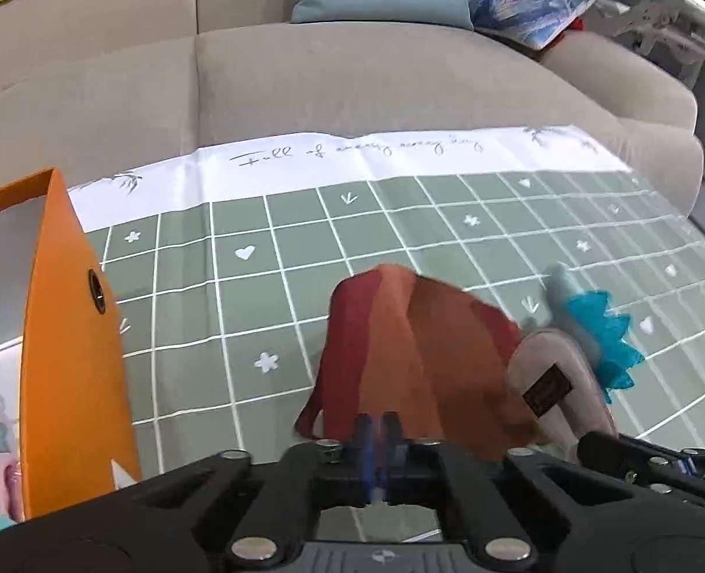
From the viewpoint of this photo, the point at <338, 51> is 25.1 in away.
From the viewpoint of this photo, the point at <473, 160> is 16.6 in away.
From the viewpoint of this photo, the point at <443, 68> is 24.3 in away.
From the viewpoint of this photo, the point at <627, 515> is 2.1 in away.
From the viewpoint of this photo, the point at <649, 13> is 31.4 in away.
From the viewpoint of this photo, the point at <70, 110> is 20.0 in away.
